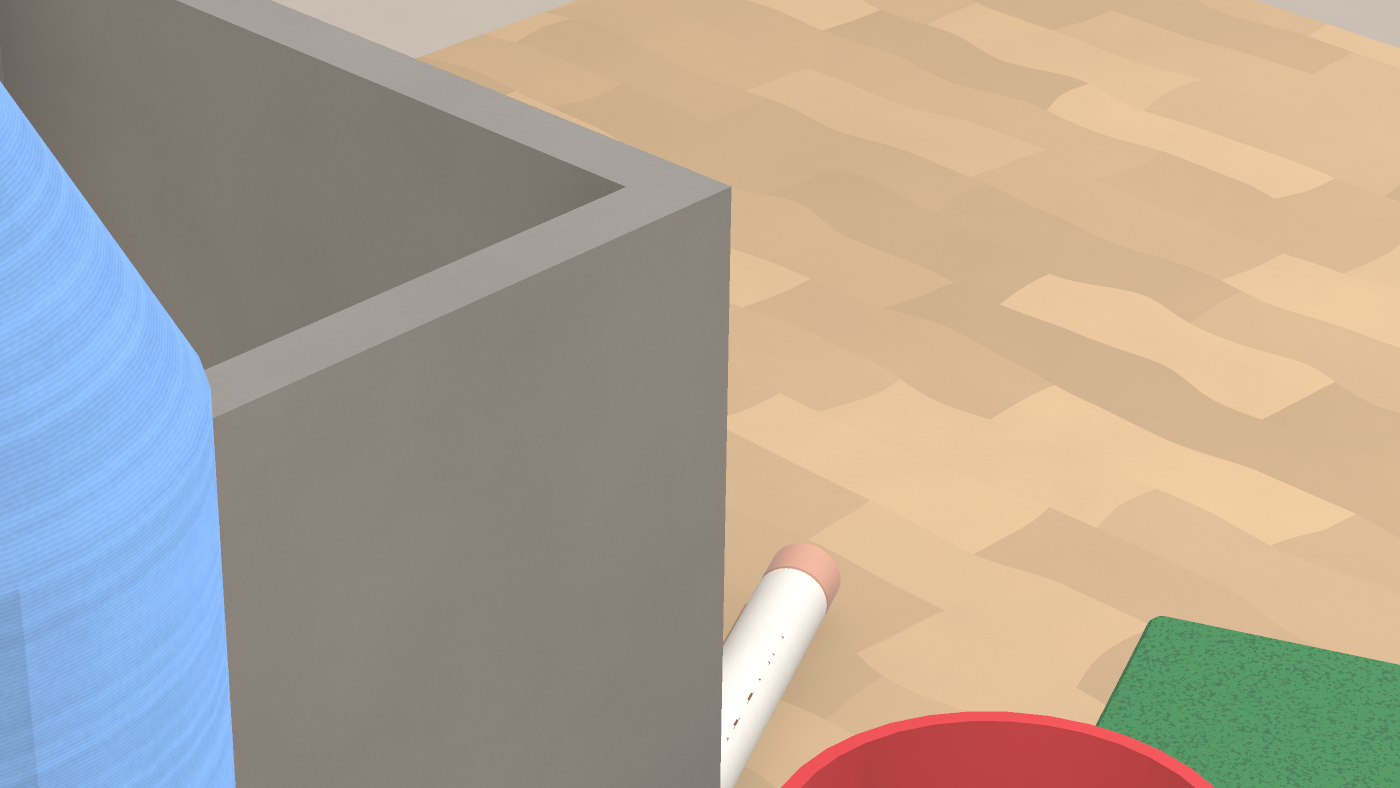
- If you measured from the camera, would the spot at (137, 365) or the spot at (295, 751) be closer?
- the spot at (137, 365)
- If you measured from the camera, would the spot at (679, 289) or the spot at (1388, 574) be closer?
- the spot at (679, 289)
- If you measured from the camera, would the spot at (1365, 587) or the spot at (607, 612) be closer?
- the spot at (607, 612)
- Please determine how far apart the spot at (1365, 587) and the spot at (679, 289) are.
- 273 millimeters
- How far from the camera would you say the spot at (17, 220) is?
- 353 millimeters
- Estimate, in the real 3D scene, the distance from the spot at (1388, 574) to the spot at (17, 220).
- 504 millimeters
